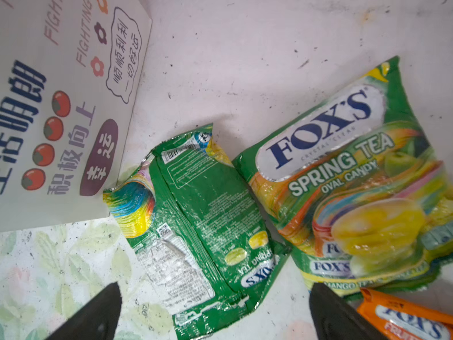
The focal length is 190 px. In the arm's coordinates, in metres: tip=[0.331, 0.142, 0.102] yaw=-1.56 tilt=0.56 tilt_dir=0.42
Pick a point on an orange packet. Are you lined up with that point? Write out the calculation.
Orange packet: pixel (411, 325)
Going straight down, the gripper lands at: (235, 253)
Gap right in the image ≈ 0.118 m
Gap up in the image ≈ -0.035 m
Image right, in the arm's axes = (cos(yaw), sin(yaw)) = (cos(-1.56), sin(-1.56)) = (0.011, -1.000)
Image up, in the arm's axes = (-sin(yaw), cos(yaw)) = (1.000, 0.011)
Move = gap right × image right + gap up × image up = 0.118 × (0.011, -1.000) + (-0.035) × (1.000, 0.011) = (-0.034, -0.118) m
Goal = tip + move = (0.331, 0.142) + (-0.034, -0.118) = (0.297, 0.024) m
Distance to move = √((-0.034)² + (-0.118)²) = 0.123 m
Lined up (within 0.02 m)? 0.123 ≥ 0.02, so no
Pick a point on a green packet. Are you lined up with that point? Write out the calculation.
Green packet: pixel (198, 224)
Going straight down, the gripper lands at: (235, 253)
Gap right in the image ≈ -0.030 m
Gap up in the image ≈ 0.020 m
Image right, in the arm's axes = (cos(yaw), sin(yaw)) = (cos(-1.56), sin(-1.56)) = (0.011, -1.000)
Image up, in the arm's axes = (-sin(yaw), cos(yaw)) = (1.000, 0.011)
Move = gap right × image right + gap up × image up = -0.030 × (0.011, -1.000) + 0.020 × (1.000, 0.011) = (0.020, 0.030) m
Goal = tip + move = (0.331, 0.142) + (0.020, 0.030) = (0.351, 0.172) m
Distance to move = √(0.020² + 0.030²) = 0.036 m
Lined up (within 0.02 m)? 0.036 ≥ 0.02, so no
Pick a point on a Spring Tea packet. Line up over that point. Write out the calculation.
Spring Tea packet: pixel (348, 185)
Going straight down, the gripper lands at: (235, 253)
Gap right in the image ≈ 0.078 m
Gap up in the image ≈ 0.050 m
Image right, in the arm's axes = (cos(yaw), sin(yaw)) = (cos(-1.56), sin(-1.56)) = (0.011, -1.000)
Image up, in the arm's axes = (-sin(yaw), cos(yaw)) = (1.000, 0.011)
Move = gap right × image right + gap up × image up = 0.078 × (0.011, -1.000) + 0.050 × (1.000, 0.011) = (0.051, -0.077) m
Goal = tip + move = (0.331, 0.142) + (0.051, -0.077) = (0.382, 0.065) m
Distance to move = √(0.051² + (-0.077)²) = 0.092 m
Already lined up (within 0.02 m)? 0.092 ≥ 0.02, so no
